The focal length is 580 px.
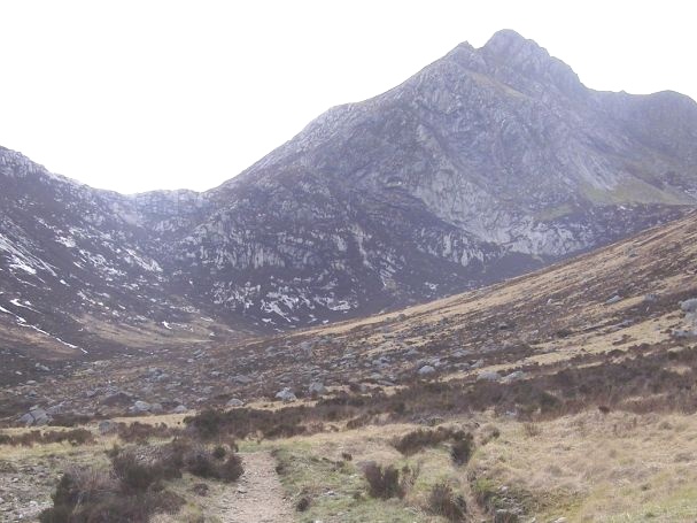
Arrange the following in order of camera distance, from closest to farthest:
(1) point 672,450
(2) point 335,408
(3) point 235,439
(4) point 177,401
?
(1) point 672,450 < (3) point 235,439 < (2) point 335,408 < (4) point 177,401

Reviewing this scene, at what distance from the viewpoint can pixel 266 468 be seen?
22.5 metres

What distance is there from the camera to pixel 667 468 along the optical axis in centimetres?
1613

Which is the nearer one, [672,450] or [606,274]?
[672,450]

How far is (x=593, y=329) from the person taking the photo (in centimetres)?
4998

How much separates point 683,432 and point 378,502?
32.6ft

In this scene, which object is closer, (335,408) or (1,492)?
(1,492)

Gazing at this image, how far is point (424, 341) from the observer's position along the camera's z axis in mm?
67030

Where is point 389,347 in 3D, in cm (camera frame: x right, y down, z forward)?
(467, 998, 6729)

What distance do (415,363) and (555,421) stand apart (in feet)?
104

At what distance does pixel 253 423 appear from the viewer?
101 ft

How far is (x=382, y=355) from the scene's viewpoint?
204ft

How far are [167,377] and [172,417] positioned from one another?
30.6m

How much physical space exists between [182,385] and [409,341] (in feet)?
86.8

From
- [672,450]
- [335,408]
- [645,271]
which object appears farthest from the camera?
[645,271]

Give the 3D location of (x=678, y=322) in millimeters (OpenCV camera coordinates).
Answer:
(23137, 4307, 42321)

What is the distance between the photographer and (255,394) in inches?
1919

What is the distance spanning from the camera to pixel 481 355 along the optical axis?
51942 millimetres

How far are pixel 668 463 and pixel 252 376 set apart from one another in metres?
50.3

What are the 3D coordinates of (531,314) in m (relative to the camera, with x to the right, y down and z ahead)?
(20.61, 6.02, 67.15)

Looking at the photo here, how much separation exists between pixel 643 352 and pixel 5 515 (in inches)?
1331

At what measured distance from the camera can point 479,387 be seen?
118 ft

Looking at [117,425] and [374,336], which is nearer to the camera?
[117,425]
